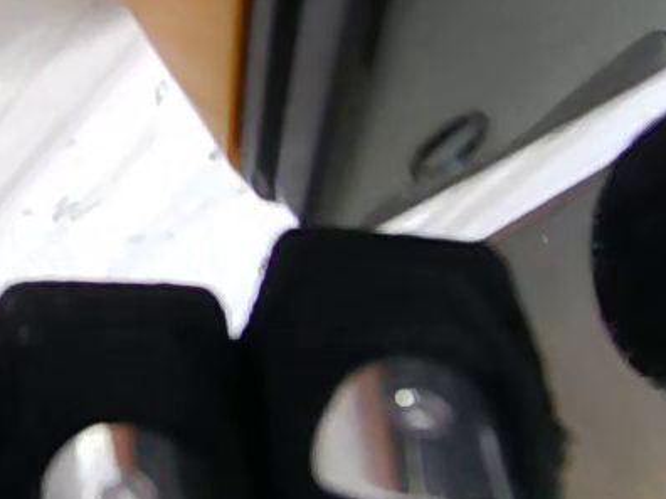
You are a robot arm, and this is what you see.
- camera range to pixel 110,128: 8.4 inches.
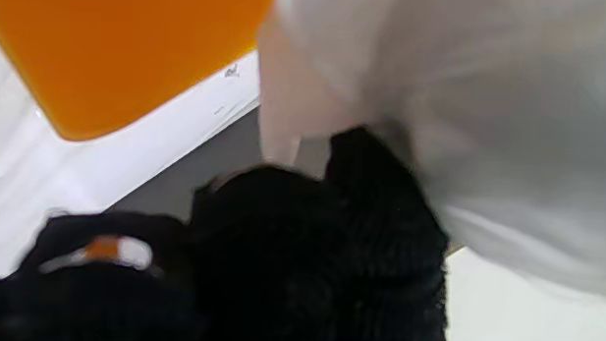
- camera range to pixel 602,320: 17.0 inches.
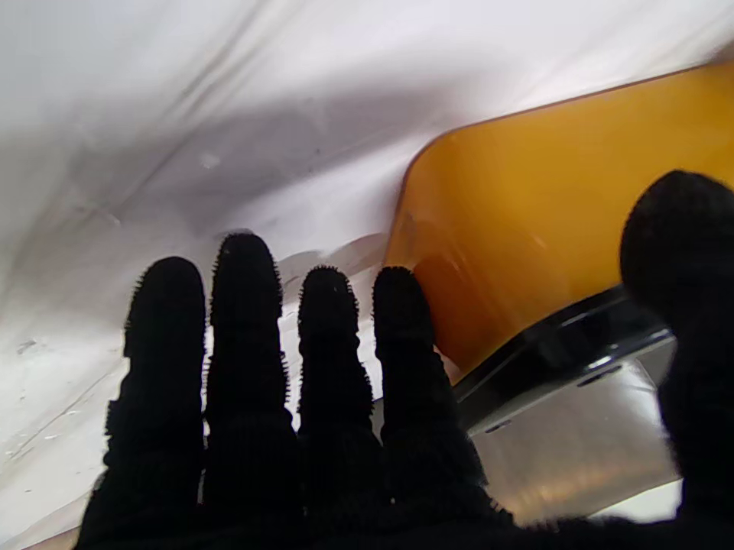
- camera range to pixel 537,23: 4.2 inches.
